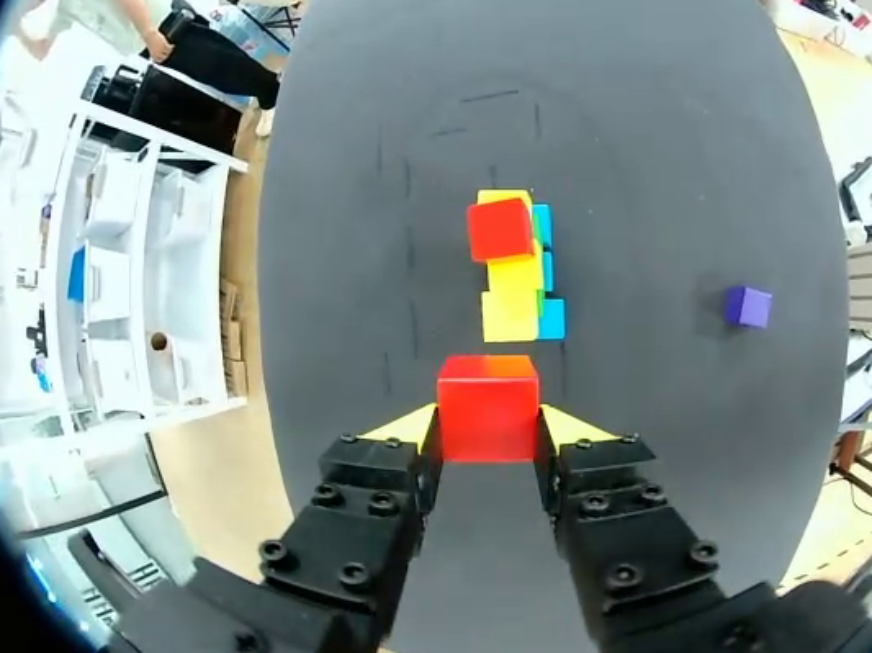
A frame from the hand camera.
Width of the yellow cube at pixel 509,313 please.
About 31 millimetres
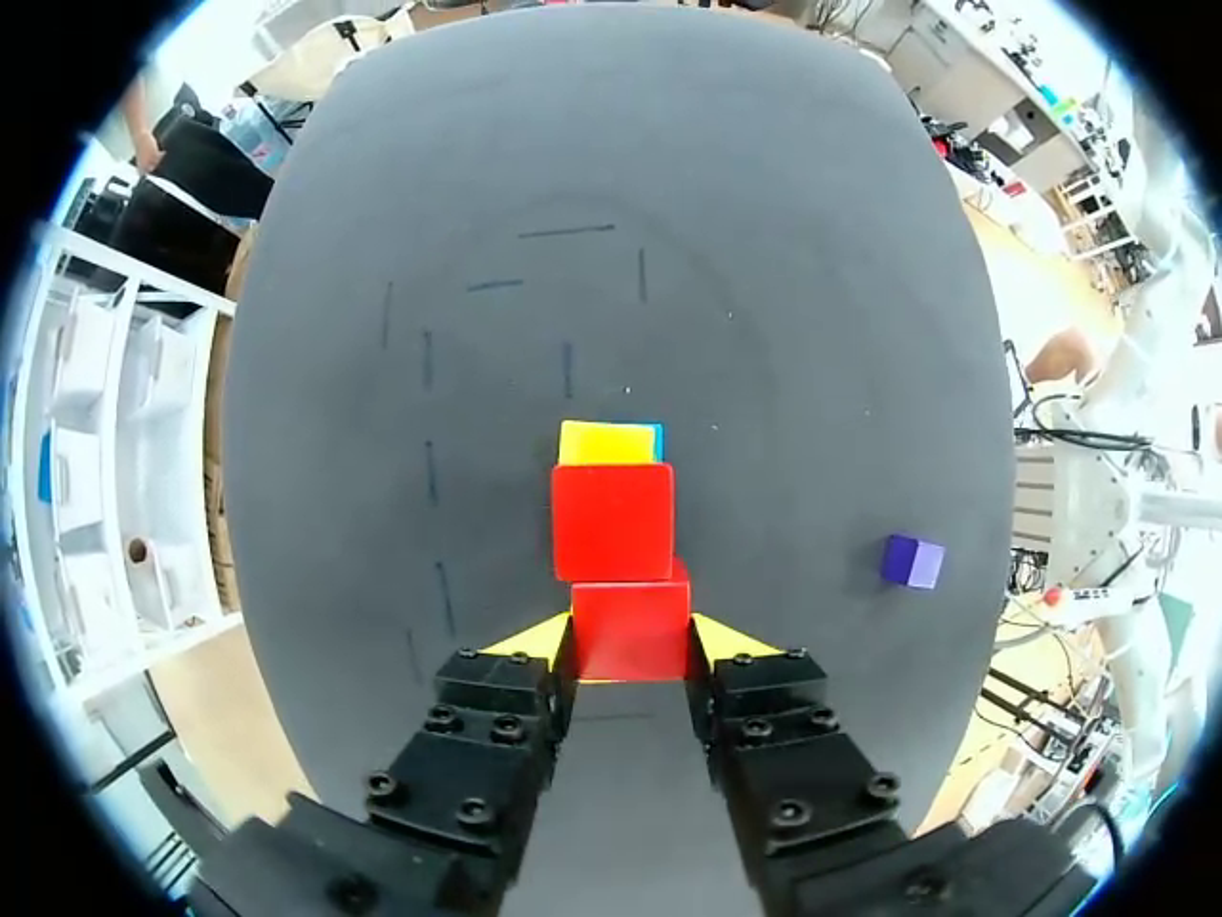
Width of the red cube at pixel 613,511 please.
About 30 millimetres
